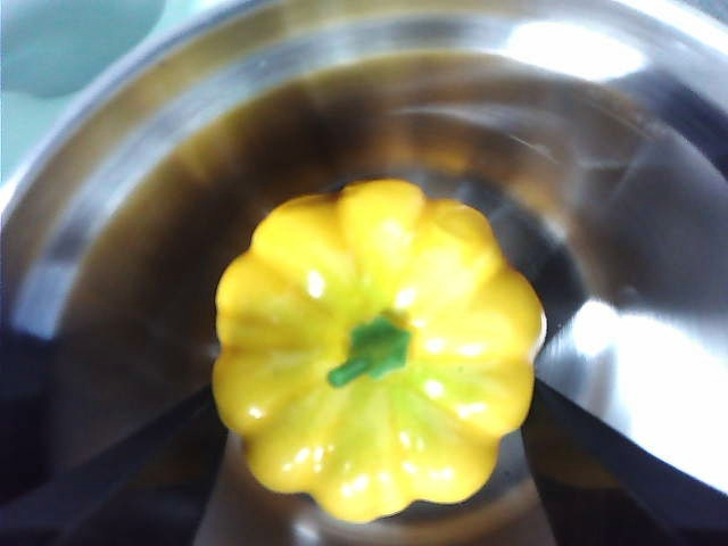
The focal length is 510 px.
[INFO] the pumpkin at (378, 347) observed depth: 4.0in
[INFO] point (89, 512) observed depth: 2.8in
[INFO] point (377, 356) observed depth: 4.0in
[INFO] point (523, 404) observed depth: 4.2in
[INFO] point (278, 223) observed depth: 4.2in
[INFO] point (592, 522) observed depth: 3.4in
